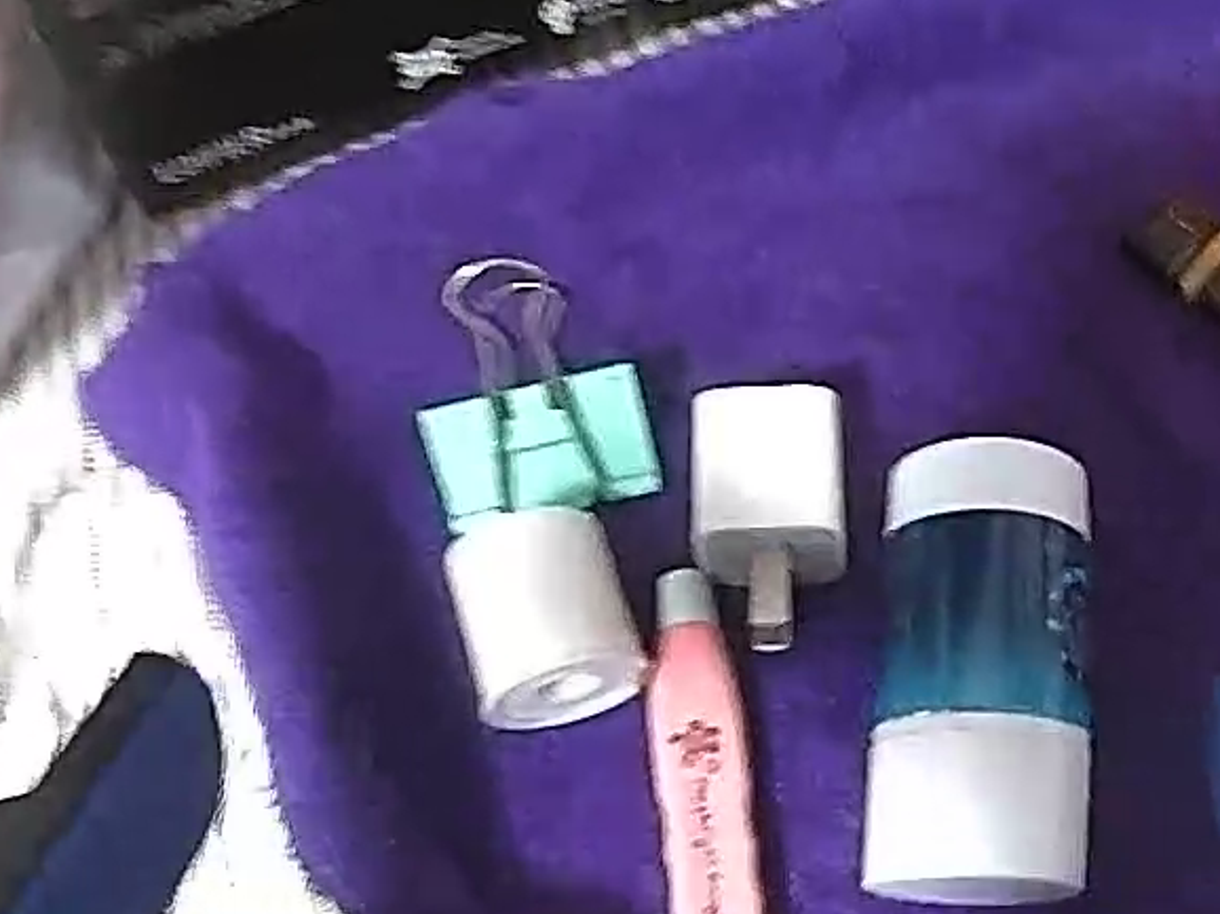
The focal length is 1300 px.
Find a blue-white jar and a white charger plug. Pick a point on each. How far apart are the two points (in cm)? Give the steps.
Blue-white jar: pixel (980, 670), depth ~ 19.3 cm
White charger plug: pixel (769, 480), depth ~ 22.4 cm
Difference across the image ~ 4.1 cm
Depth difference = 22.4 - 19.3 = 3.1 cm
Distance = sqrt(difference across the image**2 + depth difference**2) = sqrt(4.1**2 + 3.1**2) = 5.1 cm
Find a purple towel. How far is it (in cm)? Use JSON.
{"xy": [952, 155], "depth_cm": 29.2}
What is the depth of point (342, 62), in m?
0.29
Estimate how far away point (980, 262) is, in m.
0.28
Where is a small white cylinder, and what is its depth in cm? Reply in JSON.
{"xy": [541, 617], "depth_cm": 21.2}
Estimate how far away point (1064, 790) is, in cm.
18.6
